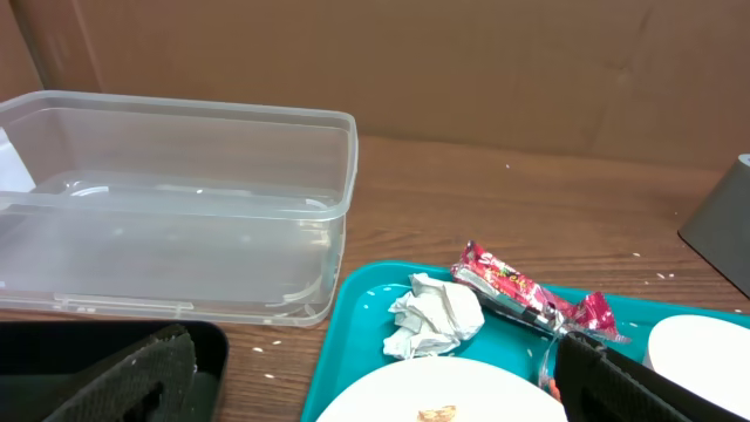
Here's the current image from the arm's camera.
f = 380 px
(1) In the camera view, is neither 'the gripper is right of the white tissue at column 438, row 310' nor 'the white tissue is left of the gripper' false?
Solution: No
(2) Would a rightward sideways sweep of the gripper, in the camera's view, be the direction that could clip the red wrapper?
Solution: Yes
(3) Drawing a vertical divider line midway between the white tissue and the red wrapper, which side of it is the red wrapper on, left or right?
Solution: Right
